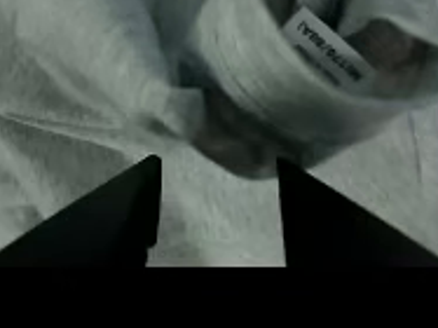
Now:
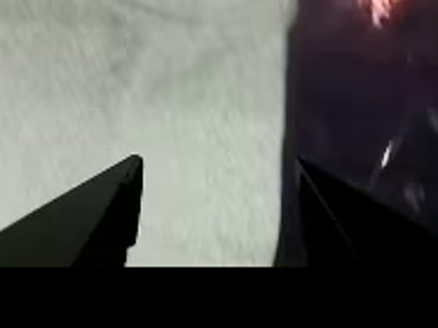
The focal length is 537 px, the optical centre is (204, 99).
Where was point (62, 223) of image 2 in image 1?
on the gripper
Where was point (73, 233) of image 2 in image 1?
on the gripper
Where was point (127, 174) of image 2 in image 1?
on the gripper
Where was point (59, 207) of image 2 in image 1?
on the gripper
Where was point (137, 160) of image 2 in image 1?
on the gripper
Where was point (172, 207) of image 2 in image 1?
out of view
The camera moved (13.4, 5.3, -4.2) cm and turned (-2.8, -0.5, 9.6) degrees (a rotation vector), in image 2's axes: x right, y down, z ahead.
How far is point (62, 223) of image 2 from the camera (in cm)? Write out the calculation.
Match in image 1: it moves with the camera, so can't triangulate
Depth: about 11.5 cm
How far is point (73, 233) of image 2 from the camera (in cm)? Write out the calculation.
Match in image 1: it moves with the camera, so can't triangulate
Depth: about 11.1 cm
